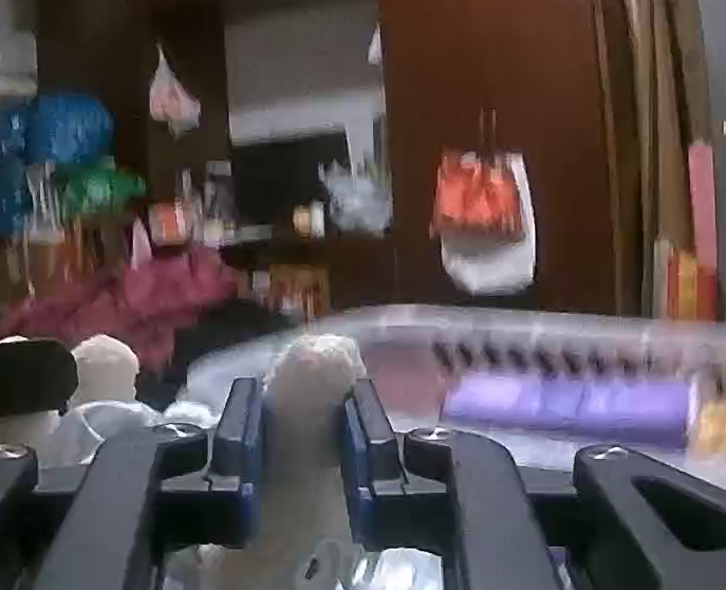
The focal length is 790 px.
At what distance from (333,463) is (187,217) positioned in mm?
3410

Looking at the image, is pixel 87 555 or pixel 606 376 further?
pixel 606 376

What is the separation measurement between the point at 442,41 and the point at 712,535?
8.973 feet

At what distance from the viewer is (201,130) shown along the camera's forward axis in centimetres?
359.8

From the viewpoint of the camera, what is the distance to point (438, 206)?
2696 mm

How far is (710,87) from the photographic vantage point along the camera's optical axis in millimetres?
2507

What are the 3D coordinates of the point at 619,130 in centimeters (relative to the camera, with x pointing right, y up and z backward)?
(86.8, 53.4, -251.4)

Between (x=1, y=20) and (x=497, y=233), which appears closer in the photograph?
(x=497, y=233)

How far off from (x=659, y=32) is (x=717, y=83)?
0.310 meters

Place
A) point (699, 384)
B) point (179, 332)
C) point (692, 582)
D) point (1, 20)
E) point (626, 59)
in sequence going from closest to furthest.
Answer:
point (692, 582) → point (699, 384) → point (179, 332) → point (626, 59) → point (1, 20)

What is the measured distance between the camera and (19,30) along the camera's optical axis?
379.5cm

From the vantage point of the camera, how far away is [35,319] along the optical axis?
5.081 feet

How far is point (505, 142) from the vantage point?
102.27 inches

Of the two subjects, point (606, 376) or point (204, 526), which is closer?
point (204, 526)

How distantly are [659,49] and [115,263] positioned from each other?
7.845 feet

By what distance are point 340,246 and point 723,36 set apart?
161.6 centimetres

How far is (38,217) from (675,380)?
327.3 cm

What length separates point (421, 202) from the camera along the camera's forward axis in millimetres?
2788

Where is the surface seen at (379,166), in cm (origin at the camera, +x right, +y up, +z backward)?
(6.9, 51.2, -313.4)

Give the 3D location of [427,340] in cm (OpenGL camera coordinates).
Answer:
(3.9, -2.8, -47.4)

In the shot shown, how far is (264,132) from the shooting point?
3661mm

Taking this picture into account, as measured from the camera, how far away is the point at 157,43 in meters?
3.361

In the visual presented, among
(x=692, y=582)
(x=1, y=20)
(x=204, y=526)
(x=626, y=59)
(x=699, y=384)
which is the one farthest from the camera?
(x=1, y=20)
